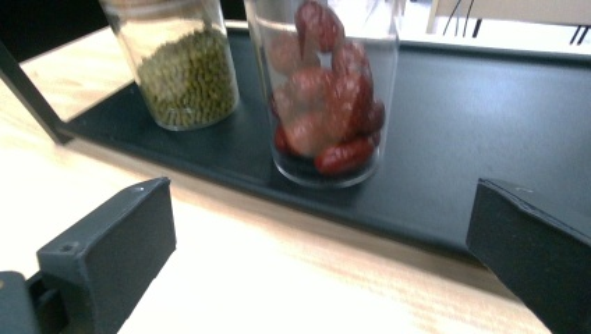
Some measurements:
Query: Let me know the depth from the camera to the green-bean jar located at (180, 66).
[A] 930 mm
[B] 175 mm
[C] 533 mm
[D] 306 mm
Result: B
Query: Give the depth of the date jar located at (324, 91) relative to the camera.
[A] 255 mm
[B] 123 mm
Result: B
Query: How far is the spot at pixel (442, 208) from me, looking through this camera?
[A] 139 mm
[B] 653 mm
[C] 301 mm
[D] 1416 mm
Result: A
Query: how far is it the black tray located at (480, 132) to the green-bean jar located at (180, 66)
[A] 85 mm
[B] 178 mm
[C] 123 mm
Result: B
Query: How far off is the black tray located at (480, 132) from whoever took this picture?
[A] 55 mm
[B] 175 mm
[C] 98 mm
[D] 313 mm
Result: B
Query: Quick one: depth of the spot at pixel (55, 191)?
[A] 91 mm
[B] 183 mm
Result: B
